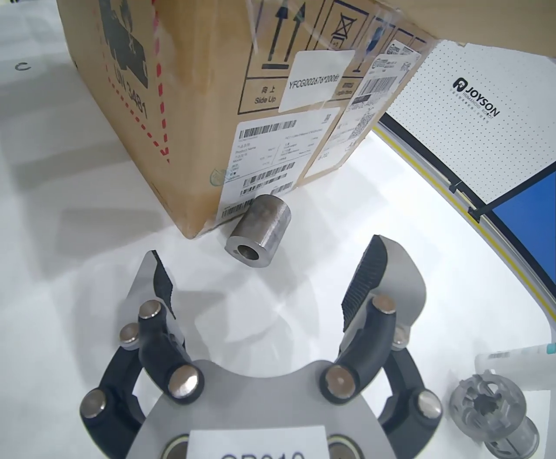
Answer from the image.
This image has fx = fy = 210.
From the camera's point of view, is point (92,327) more than 0.05 m away? Answer in JSON.
=> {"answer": true}
Could you tell me how far apart point (83,222) and point (409,111) really are, in meters? Answer in JSON.
=> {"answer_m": 2.47}
Give the depth of point (473,132) relative to the camera. [meters] Answer in JSON.
=> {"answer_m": 1.63}
Work out how far point (409,111) is from the camera's viewpoint. [meters] Answer in JSON.
=> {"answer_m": 1.88}
What's the distance to point (83,222) from the camera position, in meters? Answer in JSON.
=> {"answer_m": 0.16}
In this photo, does point (459,179) lie less than 1.3 m from the point the shot was taken from? Answer in JSON.
=> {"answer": false}
Which one is closer to the lens, point (455,177) or point (492,347), in this image? Answer in JSON.
=> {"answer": "point (492,347)"}
Please estimate how far point (92,327) lies from point (455,177). [meters] Answer in JSON.
=> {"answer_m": 2.52}
